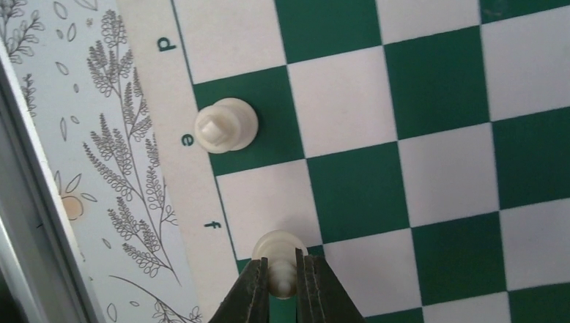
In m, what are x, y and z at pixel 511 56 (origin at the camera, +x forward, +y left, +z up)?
(0.120, -0.086, 0.040)

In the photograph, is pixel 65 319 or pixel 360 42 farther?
pixel 65 319

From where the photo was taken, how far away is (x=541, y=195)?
12.8 cm

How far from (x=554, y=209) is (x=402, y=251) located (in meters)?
0.064

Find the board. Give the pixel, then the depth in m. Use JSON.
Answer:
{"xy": [438, 169], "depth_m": 0.127}

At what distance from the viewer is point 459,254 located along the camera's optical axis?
132 millimetres

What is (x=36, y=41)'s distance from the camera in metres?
0.120

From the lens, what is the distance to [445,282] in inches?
5.29

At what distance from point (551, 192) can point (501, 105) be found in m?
0.042

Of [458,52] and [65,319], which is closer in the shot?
[458,52]

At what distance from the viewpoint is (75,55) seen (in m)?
0.121

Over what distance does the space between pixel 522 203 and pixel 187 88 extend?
14.3cm

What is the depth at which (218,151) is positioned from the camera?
8.6 centimetres

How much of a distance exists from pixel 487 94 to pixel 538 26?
3.0 cm

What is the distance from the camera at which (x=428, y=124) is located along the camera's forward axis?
0.124m

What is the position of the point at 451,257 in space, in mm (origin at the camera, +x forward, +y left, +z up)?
(132, -70, -41)

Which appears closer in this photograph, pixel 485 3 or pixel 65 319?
pixel 485 3

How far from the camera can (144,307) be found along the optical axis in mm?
138
